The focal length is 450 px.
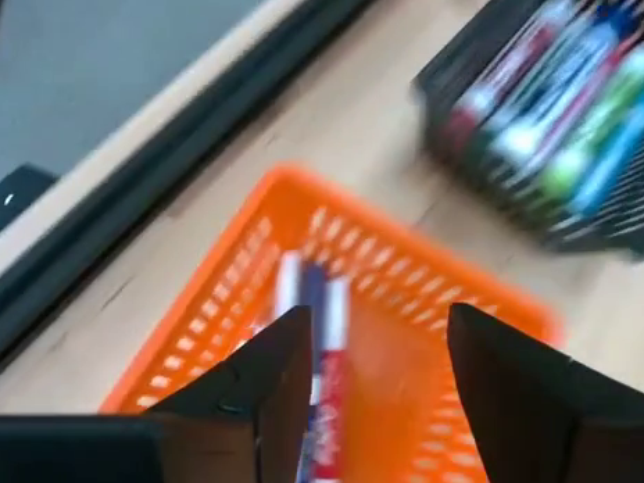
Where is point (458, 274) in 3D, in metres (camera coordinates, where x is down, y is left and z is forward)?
(0.011, -0.048, 0.156)

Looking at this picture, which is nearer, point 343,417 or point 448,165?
point 343,417

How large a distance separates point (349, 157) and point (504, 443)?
0.168m

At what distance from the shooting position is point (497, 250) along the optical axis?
0.702 ft

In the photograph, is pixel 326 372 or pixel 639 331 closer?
pixel 326 372

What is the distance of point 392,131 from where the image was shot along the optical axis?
0.759 ft

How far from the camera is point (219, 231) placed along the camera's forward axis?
0.209 meters

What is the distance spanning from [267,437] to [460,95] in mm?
201

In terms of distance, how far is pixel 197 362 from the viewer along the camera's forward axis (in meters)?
0.177

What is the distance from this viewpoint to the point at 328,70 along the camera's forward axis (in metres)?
0.241

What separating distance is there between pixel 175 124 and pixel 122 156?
0.091ft

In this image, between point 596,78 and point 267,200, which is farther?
point 596,78

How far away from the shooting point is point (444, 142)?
0.202 metres

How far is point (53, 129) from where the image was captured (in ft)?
3.122

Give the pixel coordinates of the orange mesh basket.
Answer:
(356,251)

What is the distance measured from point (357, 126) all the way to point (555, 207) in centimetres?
10.3

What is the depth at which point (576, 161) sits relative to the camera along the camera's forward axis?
0.665 feet

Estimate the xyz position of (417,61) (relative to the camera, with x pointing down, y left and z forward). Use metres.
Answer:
(-0.099, -0.053, 0.247)
